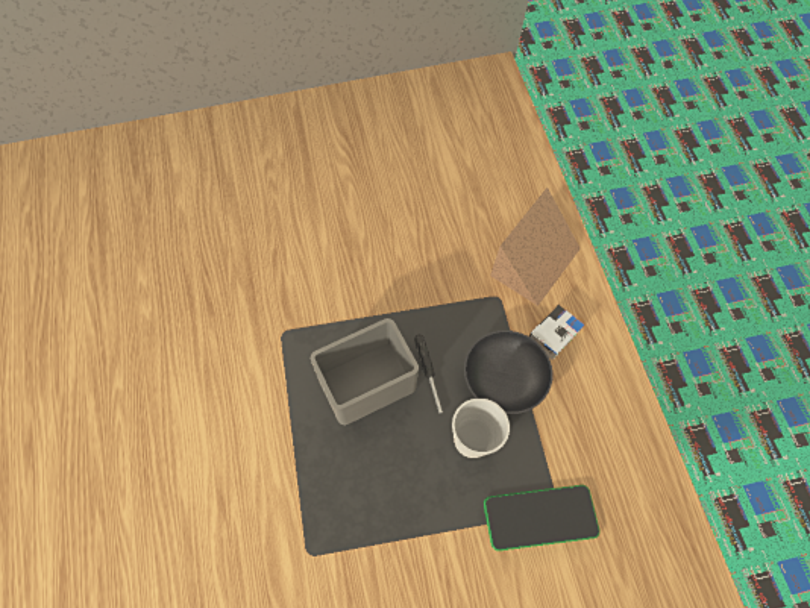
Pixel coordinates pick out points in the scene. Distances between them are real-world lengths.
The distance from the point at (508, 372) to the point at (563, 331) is 0.101 m.
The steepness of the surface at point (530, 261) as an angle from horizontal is 45°.
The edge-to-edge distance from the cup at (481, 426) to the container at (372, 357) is 0.072 m.
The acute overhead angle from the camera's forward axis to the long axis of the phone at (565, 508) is 80°.
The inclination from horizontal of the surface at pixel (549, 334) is 1°.
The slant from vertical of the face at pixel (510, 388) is 90°.
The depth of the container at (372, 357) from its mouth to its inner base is 0.080 m.
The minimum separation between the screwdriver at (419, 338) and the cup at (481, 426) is 0.029 m.
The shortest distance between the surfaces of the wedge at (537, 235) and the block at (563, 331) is 0.023 m.
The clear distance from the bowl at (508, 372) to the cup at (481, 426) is 0.013 m.
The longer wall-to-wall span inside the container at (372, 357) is 0.114 m.
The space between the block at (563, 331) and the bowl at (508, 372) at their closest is 0.010 m.
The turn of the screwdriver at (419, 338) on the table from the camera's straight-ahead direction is 17°.
